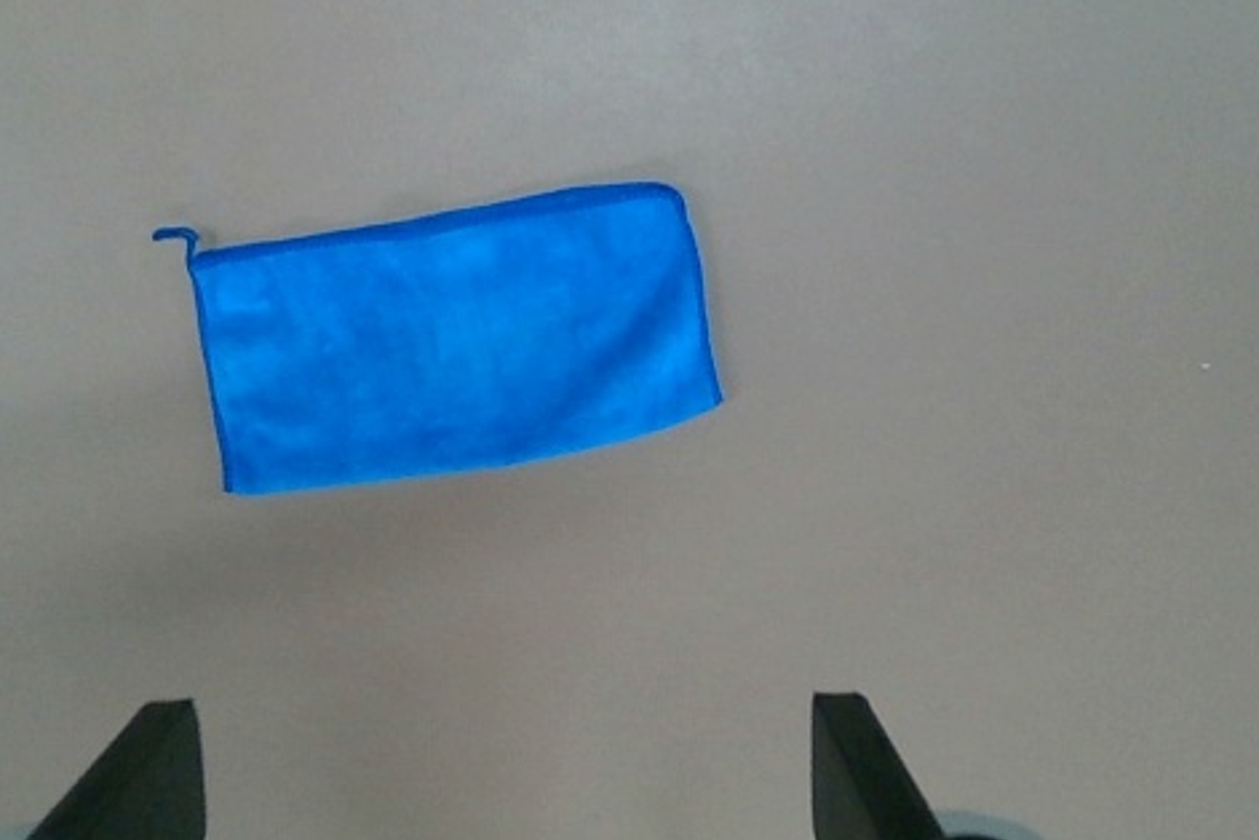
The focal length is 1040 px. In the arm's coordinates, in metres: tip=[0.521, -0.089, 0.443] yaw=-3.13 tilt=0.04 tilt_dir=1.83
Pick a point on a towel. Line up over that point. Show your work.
Towel: pixel (458, 338)
Going straight down, the gripper lands at: (541, 323)
Error right in the image ≈ -0.048 m
Error up in the image ≈ -0.007 m
Image right, in the arm's axes = (cos(yaw), sin(yaw)) = (cos(-3.13), sin(-3.13)) = (-1.000, -0.012)
Image up, in the arm's axes = (-sin(yaw), cos(yaw)) = (0.012, -1.000)
Move = error right * image right + error up * image up = -0.048 * (-1.000, -0.012) + (-0.007) * (0.012, -1.000) = (0.048, 0.008) m
New position = tip + move = (0.521, -0.089) + (0.048, 0.008) = (0.569, -0.081) m
Length of the move = sqrt(0.048^2 + 0.008^2) = 0.049 m
Lined up already (within 0.02 m)? 0.049 >= 0.02, so no
